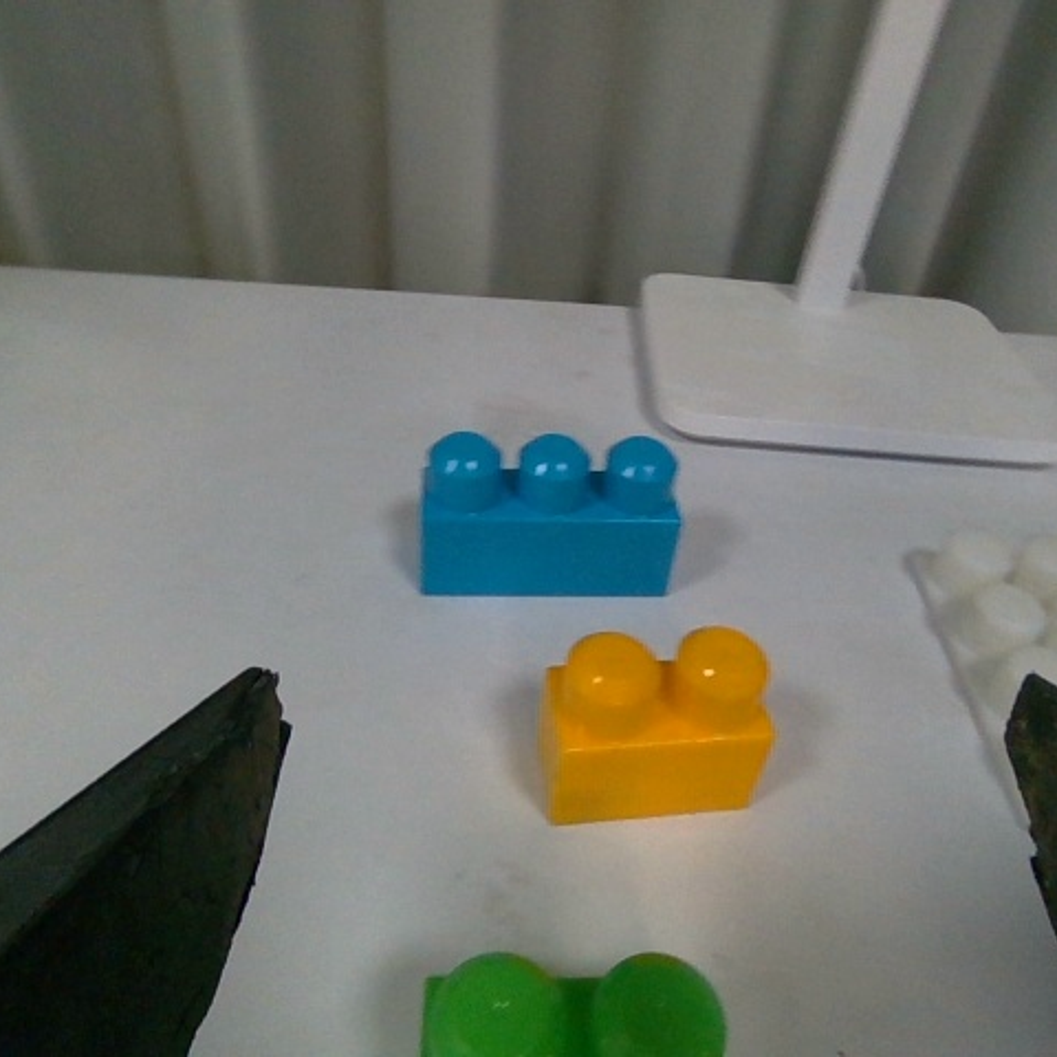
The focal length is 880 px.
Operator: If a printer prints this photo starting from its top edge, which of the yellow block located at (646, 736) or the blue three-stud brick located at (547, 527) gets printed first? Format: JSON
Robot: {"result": "the blue three-stud brick"}
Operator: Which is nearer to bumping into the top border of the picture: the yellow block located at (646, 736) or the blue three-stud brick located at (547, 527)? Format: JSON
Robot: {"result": "the blue three-stud brick"}
